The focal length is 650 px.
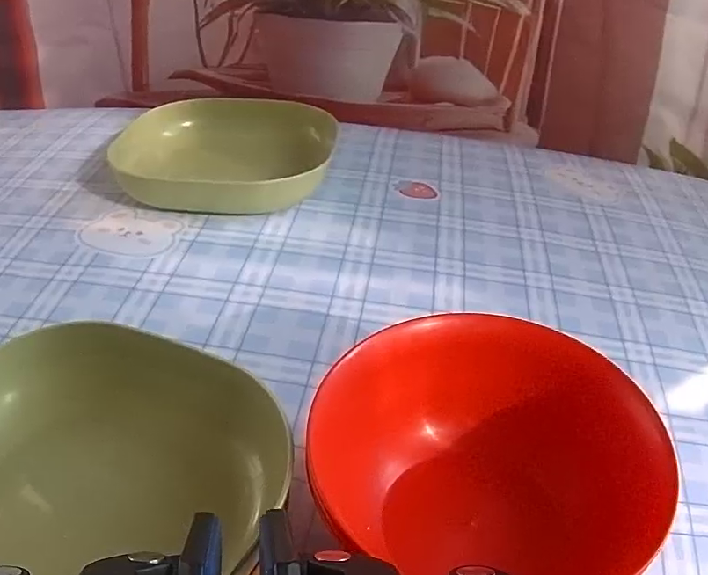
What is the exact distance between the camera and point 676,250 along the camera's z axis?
1.374 feet

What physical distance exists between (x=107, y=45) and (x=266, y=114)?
0.281 metres

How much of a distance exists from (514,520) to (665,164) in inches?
22.26

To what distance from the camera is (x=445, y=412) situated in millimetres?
248

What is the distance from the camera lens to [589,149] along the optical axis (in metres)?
0.670

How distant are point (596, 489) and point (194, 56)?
587 millimetres

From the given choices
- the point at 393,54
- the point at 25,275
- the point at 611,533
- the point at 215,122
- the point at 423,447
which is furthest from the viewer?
the point at 393,54

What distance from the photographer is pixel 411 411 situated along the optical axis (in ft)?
0.800

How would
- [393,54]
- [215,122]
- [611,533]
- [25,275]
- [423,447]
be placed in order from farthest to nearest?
[393,54]
[215,122]
[25,275]
[423,447]
[611,533]

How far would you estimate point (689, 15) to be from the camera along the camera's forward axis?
1.842 ft

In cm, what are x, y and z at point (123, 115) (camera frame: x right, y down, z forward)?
(-20.4, -16.2, 56.0)

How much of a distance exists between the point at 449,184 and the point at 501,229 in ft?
0.217

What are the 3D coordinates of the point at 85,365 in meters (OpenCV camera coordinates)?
(-0.100, 0.028, 0.230)

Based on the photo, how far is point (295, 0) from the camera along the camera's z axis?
1.975 feet

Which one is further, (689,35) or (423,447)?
(689,35)

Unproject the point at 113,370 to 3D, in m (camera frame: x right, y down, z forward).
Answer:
(-0.088, 0.030, 0.229)

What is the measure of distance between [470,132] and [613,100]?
0.160m

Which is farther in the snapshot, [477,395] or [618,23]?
[618,23]

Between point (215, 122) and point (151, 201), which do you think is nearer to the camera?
point (151, 201)

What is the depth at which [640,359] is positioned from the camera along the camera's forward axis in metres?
0.321

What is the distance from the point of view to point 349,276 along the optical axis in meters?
0.362

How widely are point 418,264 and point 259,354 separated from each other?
0.118 m

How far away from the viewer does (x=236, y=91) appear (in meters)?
0.667
